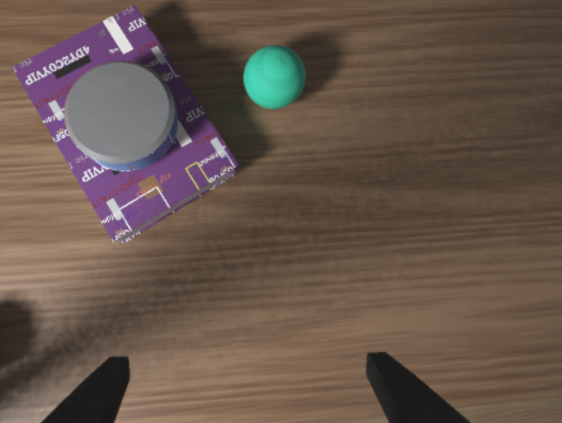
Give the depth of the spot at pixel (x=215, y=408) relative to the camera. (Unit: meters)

0.331 metres

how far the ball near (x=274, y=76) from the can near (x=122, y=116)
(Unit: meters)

0.130 metres

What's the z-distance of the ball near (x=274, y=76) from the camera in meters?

0.319 metres

